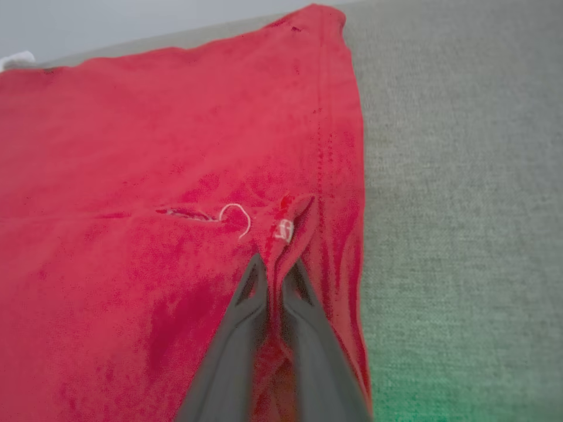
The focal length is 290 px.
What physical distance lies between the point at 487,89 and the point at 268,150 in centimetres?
11.2

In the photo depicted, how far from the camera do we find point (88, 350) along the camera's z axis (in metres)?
0.099

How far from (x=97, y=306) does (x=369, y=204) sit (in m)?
0.113

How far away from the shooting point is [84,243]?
12.2cm

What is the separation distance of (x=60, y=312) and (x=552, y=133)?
0.218m

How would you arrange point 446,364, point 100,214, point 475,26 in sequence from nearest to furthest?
1. point 446,364
2. point 100,214
3. point 475,26

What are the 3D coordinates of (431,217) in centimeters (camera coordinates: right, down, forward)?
(5.7, 0.3, 11.1)

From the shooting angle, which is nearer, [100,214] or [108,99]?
[100,214]

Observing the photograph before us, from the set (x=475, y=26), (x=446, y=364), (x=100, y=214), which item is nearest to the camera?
(x=446, y=364)

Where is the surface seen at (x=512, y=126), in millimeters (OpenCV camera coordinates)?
(102, -38, 128)

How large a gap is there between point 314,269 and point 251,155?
0.059 metres

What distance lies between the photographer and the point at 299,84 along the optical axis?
0.483 ft

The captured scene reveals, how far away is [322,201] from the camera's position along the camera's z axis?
11.1 cm

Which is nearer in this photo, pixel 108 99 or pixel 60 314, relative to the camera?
pixel 60 314

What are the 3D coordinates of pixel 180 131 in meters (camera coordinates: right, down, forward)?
(-0.053, -0.041, 0.149)

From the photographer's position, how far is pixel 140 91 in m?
0.172

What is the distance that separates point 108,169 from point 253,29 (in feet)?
0.501

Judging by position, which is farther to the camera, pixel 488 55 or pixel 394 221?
pixel 488 55

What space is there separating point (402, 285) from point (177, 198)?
0.096 metres

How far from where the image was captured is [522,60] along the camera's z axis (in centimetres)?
15.1

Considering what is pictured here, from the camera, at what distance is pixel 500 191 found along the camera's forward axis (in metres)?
0.113

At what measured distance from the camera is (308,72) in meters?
0.150

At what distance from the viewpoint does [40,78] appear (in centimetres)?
20.2
